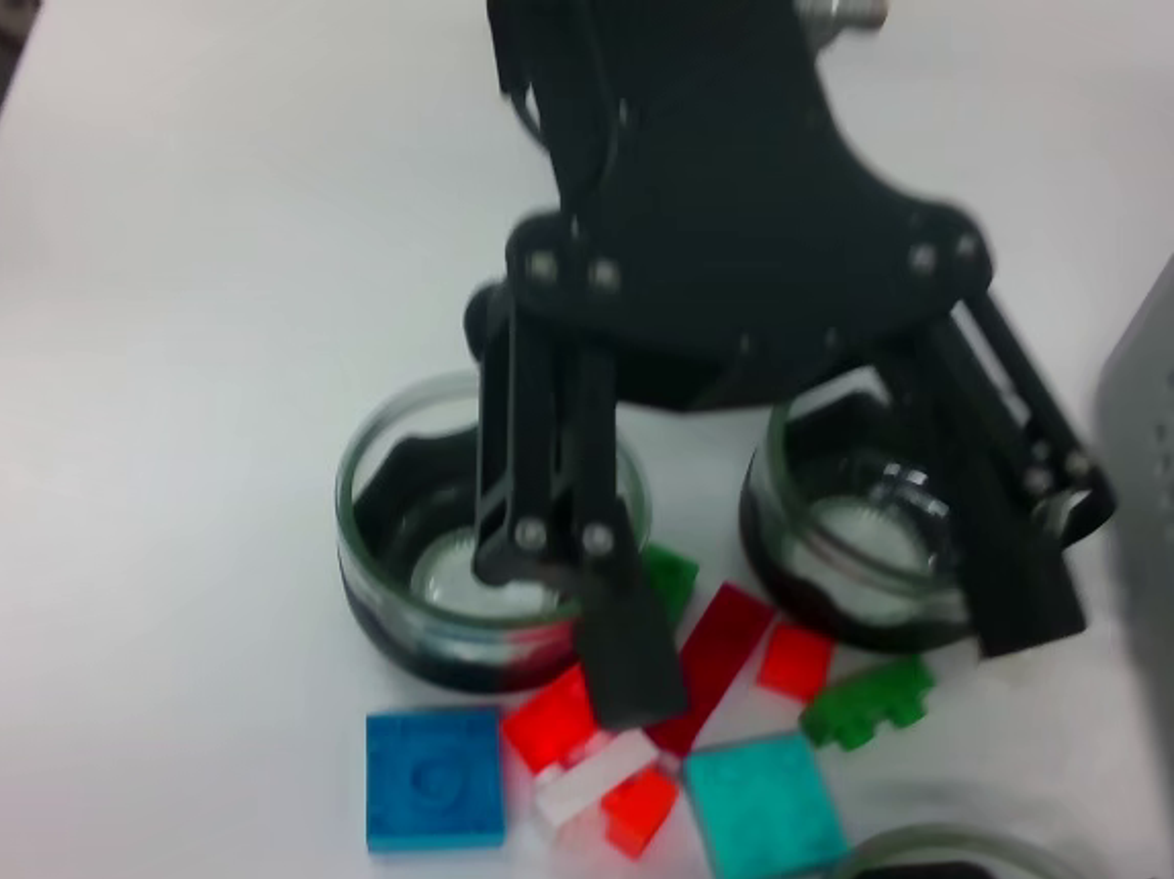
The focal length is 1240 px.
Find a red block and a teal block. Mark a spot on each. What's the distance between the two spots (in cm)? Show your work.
Red block: at (727, 634), depth ≈ 31.7 cm
Teal block: at (761, 806), depth ≈ 29.3 cm
Offset in the image plane ≈ 3.8 cm
Depth offset = 31.7 - 29.3 = 2.4 cm
Straight-line distance = sqrt(offset in the image plane^2 + depth offset^2) = sqrt(3.8^2 + 2.4^2) = 4.5 cm
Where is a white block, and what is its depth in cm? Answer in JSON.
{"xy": [581, 788], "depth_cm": 28.6}
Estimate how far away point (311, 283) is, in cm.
38.7
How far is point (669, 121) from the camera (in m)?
0.192
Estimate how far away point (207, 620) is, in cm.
31.8
